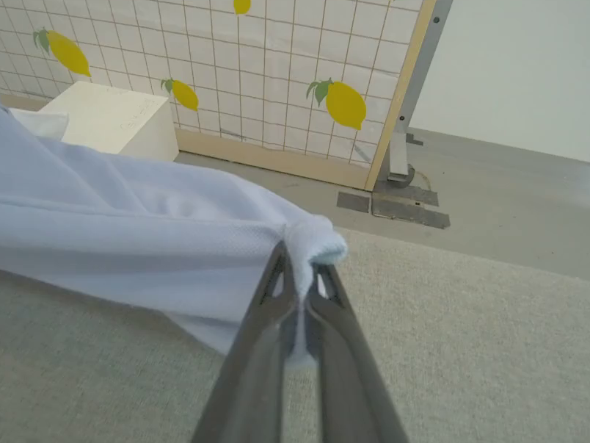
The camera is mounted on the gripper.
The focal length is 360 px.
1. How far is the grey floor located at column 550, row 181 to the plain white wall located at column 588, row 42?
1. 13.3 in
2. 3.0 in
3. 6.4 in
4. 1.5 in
1
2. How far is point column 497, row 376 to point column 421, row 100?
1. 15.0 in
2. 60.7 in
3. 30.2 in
3
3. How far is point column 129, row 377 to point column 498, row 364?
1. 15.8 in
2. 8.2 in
2
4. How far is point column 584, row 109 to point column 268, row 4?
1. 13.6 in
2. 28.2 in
2
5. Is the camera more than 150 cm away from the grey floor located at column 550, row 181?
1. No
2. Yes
1
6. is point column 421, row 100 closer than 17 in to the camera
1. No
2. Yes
1
